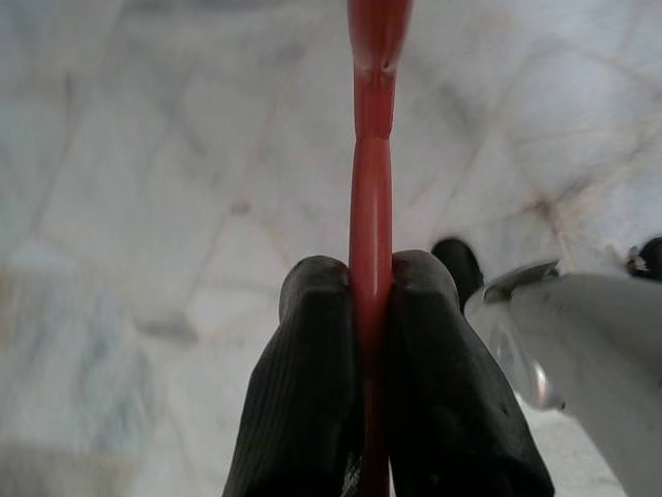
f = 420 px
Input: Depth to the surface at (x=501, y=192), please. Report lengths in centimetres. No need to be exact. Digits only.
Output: 60
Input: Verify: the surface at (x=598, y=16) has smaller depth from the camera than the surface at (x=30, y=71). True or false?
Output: true
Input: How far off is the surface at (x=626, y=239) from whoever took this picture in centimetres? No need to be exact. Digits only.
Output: 58
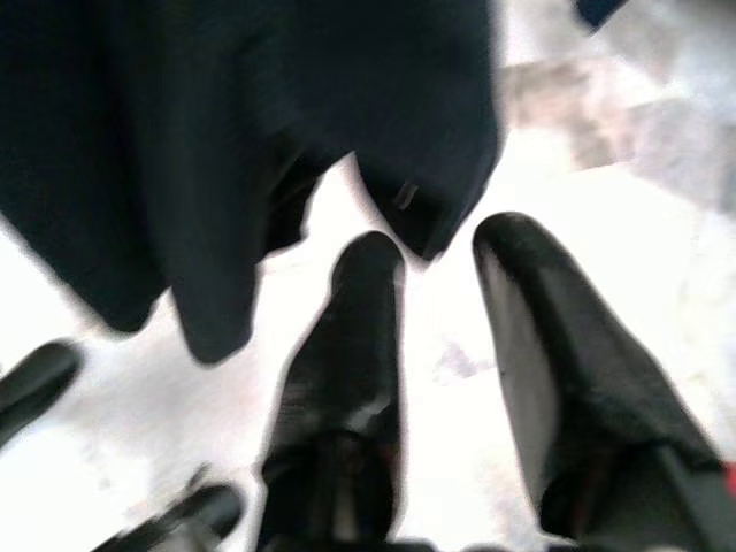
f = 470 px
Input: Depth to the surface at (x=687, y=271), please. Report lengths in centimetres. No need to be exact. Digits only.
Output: 84
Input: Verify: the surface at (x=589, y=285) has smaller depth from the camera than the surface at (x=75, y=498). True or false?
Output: true
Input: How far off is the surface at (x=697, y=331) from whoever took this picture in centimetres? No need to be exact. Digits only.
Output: 82
